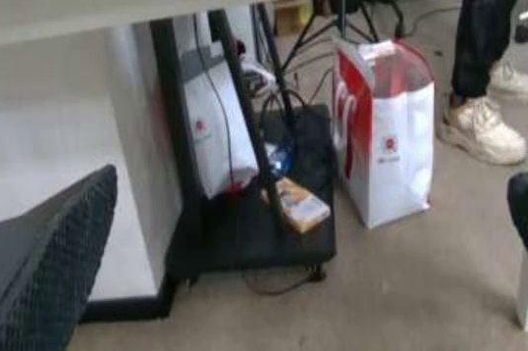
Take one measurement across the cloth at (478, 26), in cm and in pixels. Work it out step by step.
Real size ≈ 15.7 cm
Edges: (458, 22), (510, 34)
Size in pixels = sqrt((510 - 458)^2 + (34 - 22)^2) = 53 px
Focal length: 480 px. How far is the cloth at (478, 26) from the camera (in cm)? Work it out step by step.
Depth = focal length * real size / size in pixels = 480 * 15.7 / 53 = 142.2 cm
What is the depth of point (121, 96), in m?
0.985
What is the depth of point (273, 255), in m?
1.132
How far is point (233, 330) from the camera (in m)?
1.096
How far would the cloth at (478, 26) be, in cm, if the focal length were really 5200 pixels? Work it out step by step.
Depth = focal length * real size / size in pixels = 5200 * 15.7 / 53 = 1540.4 cm
